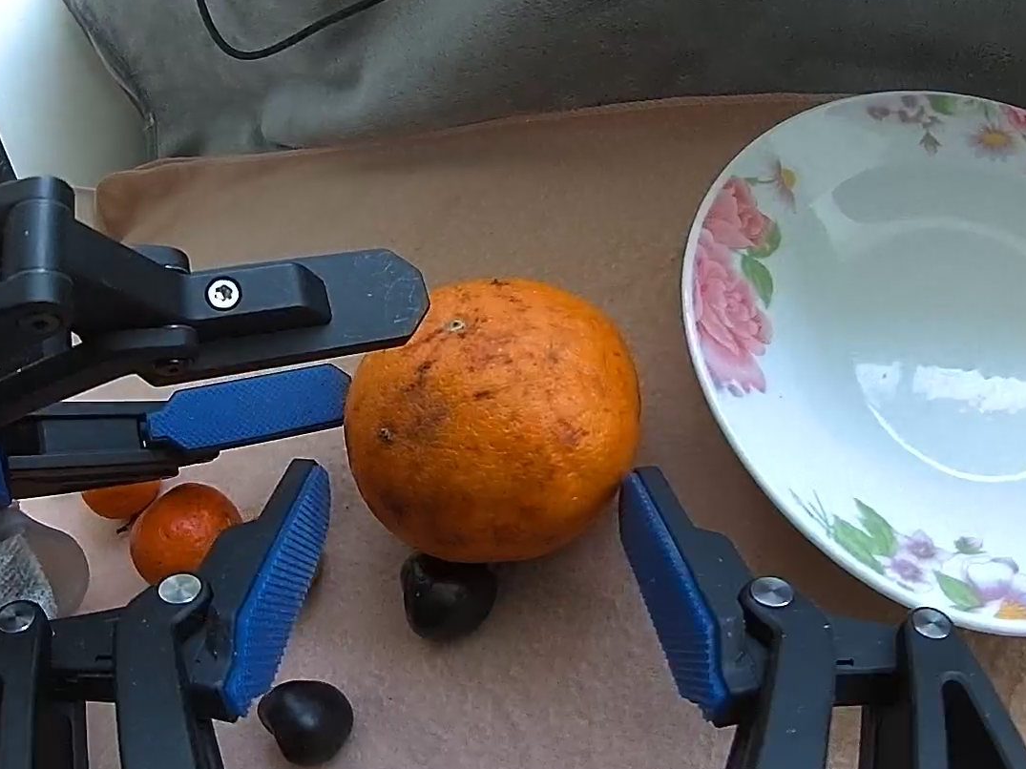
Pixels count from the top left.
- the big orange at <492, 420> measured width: 66 millimetres
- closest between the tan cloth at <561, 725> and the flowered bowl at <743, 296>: the tan cloth
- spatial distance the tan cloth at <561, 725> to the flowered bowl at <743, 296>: 117 millimetres
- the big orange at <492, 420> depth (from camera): 113 millimetres
